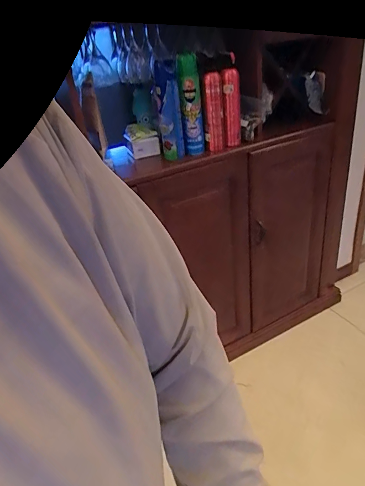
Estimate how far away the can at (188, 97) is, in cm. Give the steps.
Edges: (185, 53), (196, 155)
Real size: about 30.2 cm
Size in pixels = sqrt((196 - 185)^2 + (155 - 53)^2) = 103 px
Focal length: about 370 px
Distance from the camera = focal length * real size / size in pixels = 370 * 30.2 / 103 = 108.5 cm
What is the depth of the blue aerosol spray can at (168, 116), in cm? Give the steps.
Edges: (161, 60), (174, 160)
Real size: about 29.1 cm
Size in pixels = sqrt((174 - 161)^2 + (160 - 60)^2) = 101 px
Distance from the camera = focal length * real size / size in pixels = 370 * 29.1 / 101 = 106.6 cm
